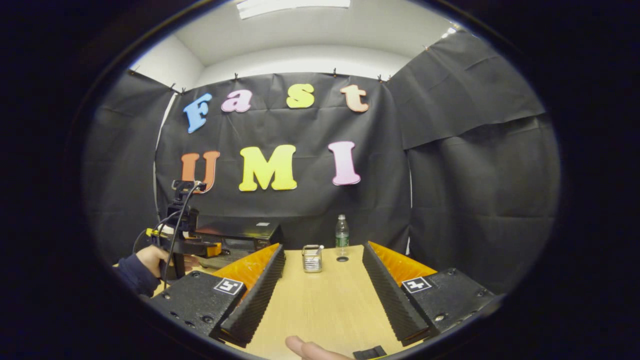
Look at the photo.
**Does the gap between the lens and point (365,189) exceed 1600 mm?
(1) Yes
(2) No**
(2) No

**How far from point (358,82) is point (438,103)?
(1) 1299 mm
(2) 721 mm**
(2) 721 mm

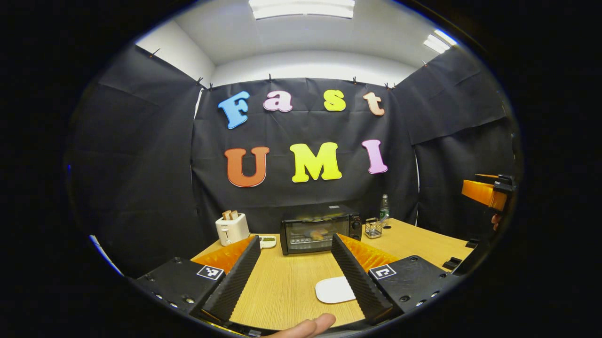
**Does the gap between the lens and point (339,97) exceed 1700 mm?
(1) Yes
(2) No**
(2) No

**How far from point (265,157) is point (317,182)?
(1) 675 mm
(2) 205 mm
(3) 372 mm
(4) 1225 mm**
(3) 372 mm

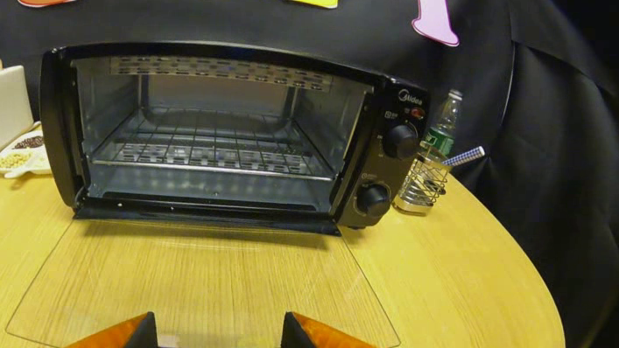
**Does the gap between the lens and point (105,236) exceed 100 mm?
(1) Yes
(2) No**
(1) Yes

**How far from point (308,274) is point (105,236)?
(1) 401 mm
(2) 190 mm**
(2) 190 mm

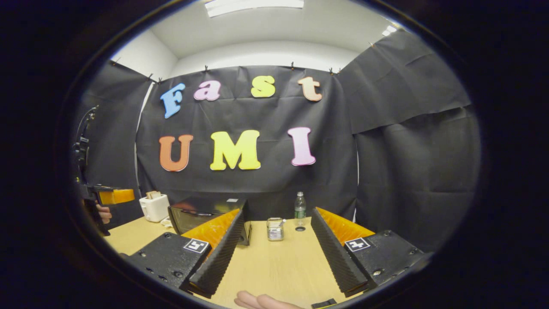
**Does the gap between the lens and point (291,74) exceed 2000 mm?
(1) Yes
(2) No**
(2) No

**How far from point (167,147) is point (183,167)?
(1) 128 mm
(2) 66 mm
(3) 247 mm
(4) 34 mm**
(3) 247 mm

